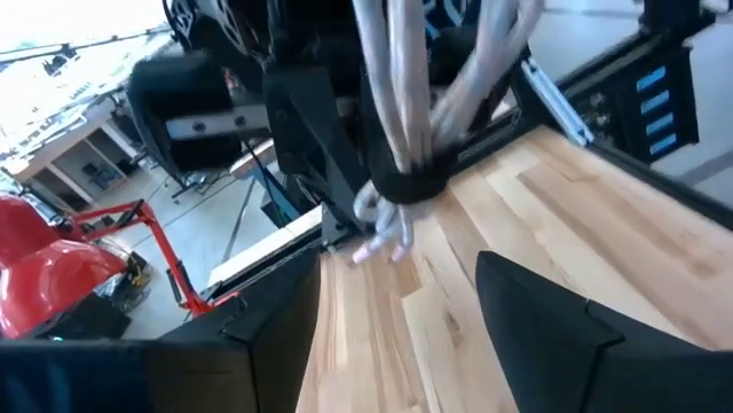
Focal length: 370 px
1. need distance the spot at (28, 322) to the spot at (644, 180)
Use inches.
26.3 inches.
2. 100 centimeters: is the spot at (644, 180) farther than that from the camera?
No.
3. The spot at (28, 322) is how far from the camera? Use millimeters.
354 millimeters.
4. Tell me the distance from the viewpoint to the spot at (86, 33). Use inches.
176.5 inches.
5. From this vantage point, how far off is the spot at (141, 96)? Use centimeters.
16.8 centimeters.
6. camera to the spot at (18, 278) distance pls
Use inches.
14.4 inches.
